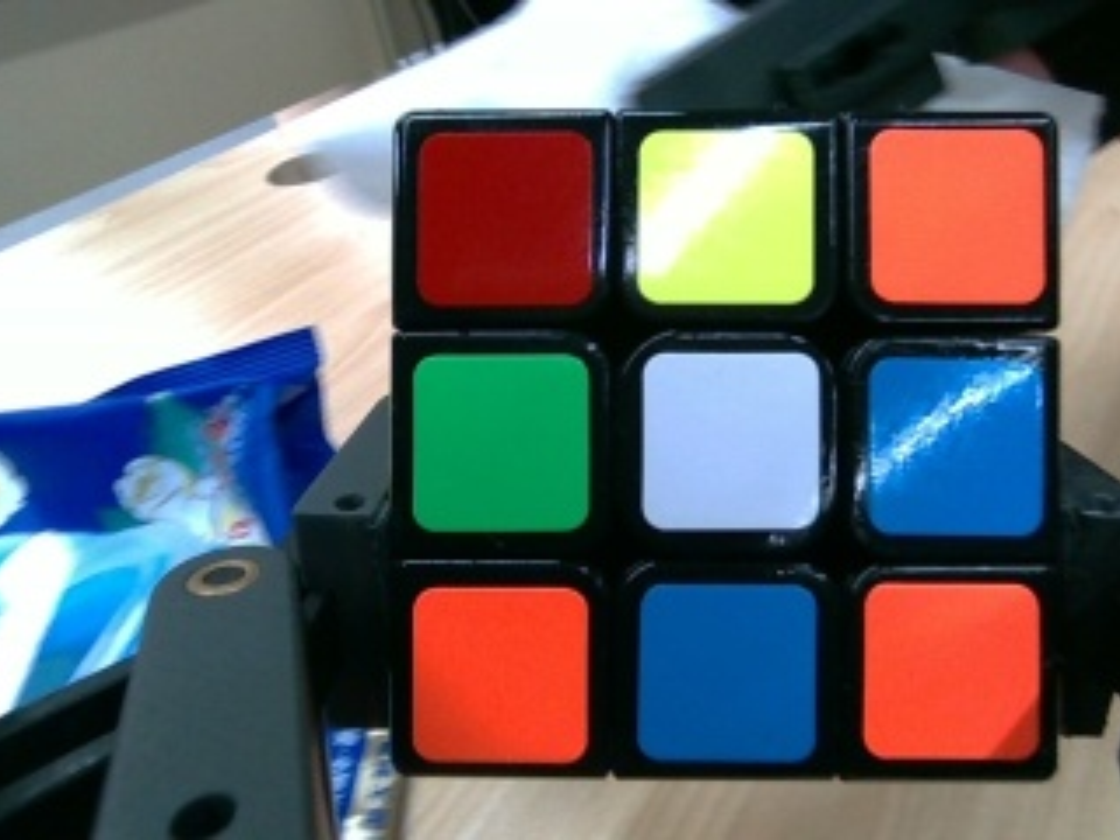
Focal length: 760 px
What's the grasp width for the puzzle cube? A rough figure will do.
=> That'd be about 6 centimeters.
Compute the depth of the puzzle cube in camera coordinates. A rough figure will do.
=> Looks like 7 centimeters.
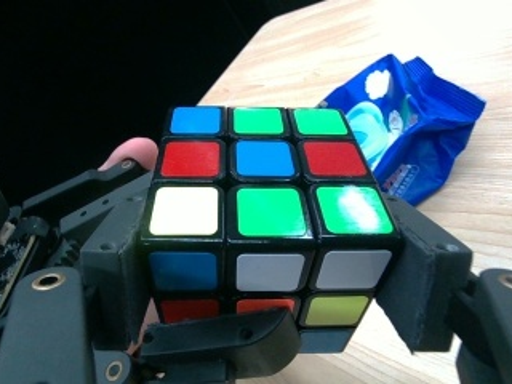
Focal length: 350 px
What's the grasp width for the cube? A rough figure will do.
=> That'd be about 5 centimeters.
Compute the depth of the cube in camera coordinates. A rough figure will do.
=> Looks like 8 centimeters.
